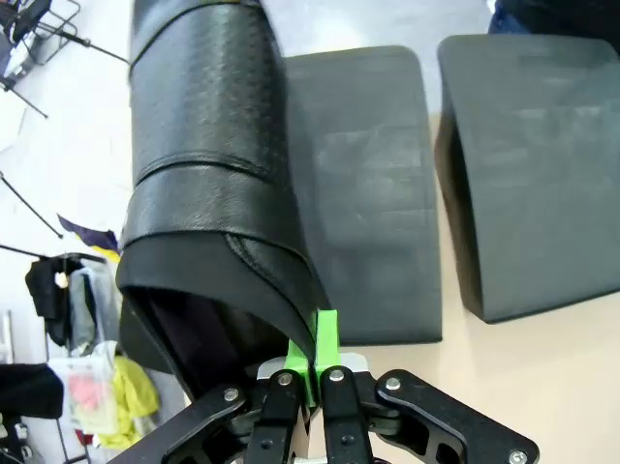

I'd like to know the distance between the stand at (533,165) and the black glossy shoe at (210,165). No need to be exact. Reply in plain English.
The vector from the stand at (533,165) to the black glossy shoe at (210,165) has a length of 262mm.

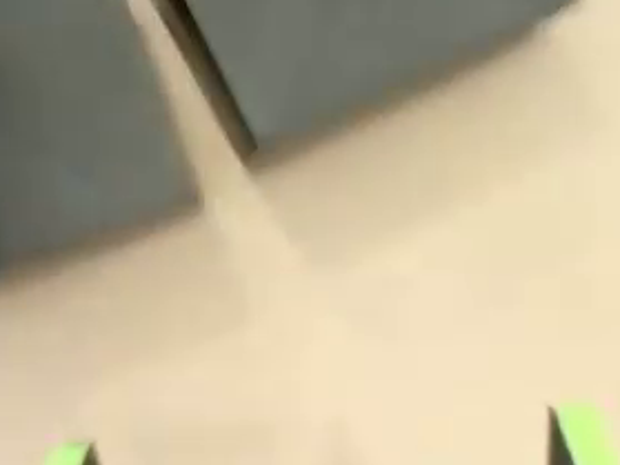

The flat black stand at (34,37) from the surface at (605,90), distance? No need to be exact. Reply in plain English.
Between the flat black stand at (34,37) and the surface at (605,90), the distance is 351mm.

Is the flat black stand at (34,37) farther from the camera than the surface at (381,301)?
no

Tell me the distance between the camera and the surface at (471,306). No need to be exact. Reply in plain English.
The image puts the surface at (471,306) at a depth of 455mm.

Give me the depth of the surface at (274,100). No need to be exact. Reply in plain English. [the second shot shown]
The camera sees the surface at (274,100) at a depth of 412mm.

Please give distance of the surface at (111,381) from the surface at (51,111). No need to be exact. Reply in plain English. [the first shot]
The estimated distance from the surface at (51,111) to the surface at (111,381) is 1830mm.

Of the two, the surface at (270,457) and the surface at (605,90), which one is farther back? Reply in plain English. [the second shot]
Comparing the surface at (270,457) with the surface at (605,90), the object at greater depth is the surface at (605,90).

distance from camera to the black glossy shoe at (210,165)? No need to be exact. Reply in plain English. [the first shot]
From where the picture was taken, the black glossy shoe at (210,165) is about 119mm away.

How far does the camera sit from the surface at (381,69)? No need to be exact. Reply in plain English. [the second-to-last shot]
The camera sees the surface at (381,69) at a depth of 269mm.

